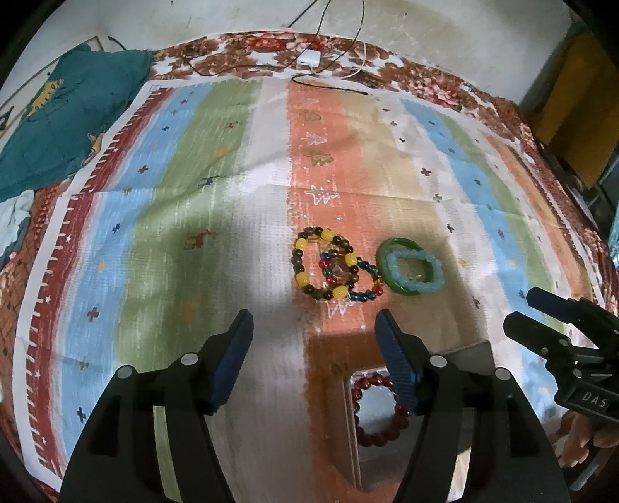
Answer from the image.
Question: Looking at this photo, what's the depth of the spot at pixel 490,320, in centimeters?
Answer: approx. 23.9 cm

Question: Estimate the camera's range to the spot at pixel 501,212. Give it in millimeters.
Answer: approx. 362 mm

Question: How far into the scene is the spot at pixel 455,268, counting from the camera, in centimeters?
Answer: approx. 27.3 cm

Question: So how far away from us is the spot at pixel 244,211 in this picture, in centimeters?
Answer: approx. 26.1 cm

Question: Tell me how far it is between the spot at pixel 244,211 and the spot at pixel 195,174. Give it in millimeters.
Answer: approx. 101 mm

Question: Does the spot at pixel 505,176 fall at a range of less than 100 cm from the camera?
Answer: yes

